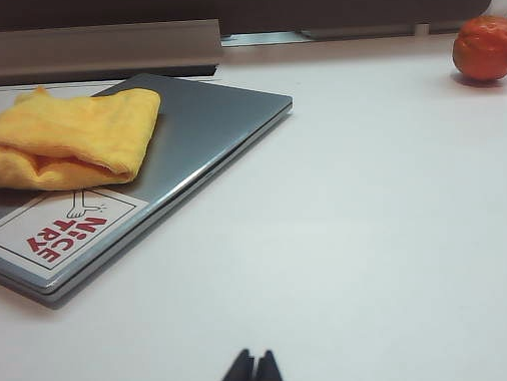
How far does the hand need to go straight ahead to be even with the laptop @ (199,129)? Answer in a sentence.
The axial distance from the jaws to the laptop @ (199,129) is 360 mm.
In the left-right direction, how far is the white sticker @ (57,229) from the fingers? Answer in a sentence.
The left-right offset of the white sticker @ (57,229) with respect to the end effector is 172 mm to the left.
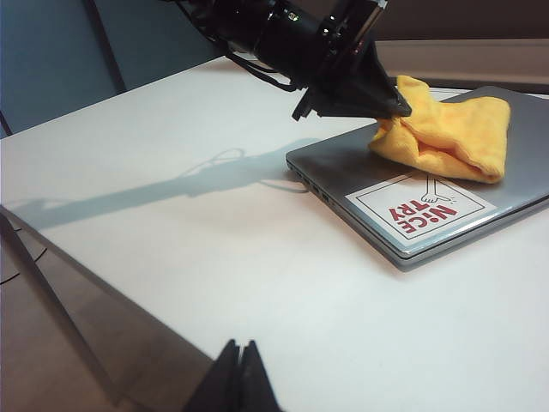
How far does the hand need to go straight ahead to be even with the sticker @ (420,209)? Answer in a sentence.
The axial distance from the jaws to the sticker @ (420,209) is 227 mm.
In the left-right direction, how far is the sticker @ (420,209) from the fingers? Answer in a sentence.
The left-right offset of the sticker @ (420,209) with respect to the end effector is 127 mm to the right.
